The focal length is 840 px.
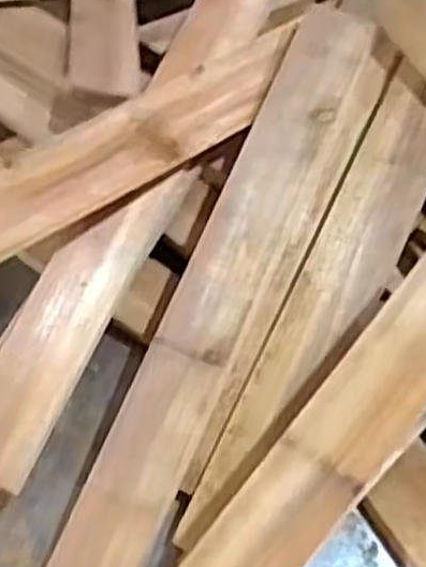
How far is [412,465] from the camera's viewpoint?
609 millimetres

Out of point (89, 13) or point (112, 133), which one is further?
point (89, 13)

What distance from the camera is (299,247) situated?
65.7 centimetres

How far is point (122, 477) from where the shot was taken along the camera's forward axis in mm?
586

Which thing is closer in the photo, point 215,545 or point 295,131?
point 215,545

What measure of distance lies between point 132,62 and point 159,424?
336 mm

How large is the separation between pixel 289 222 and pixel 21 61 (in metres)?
0.287

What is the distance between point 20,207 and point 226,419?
21.1cm

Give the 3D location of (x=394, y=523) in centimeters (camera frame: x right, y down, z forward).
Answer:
(12.4, 16.5, 58.2)

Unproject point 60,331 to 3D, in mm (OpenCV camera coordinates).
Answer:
(-113, 36, 616)

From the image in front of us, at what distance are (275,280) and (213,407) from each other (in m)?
0.109

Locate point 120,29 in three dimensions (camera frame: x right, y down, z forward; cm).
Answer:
(-8.6, -23.6, 78.4)

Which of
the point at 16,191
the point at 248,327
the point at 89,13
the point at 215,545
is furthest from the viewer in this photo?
the point at 89,13

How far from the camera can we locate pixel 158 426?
595 millimetres

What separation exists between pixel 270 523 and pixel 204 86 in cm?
34.3

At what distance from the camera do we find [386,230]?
64.4cm

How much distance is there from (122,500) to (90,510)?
25mm

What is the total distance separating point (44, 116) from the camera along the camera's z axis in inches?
30.47

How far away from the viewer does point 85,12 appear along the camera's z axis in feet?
2.592

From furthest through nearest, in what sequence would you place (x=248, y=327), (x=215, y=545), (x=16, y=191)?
(x=248, y=327)
(x=16, y=191)
(x=215, y=545)

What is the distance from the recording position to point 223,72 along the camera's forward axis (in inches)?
26.97

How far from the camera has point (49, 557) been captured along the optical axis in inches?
22.74
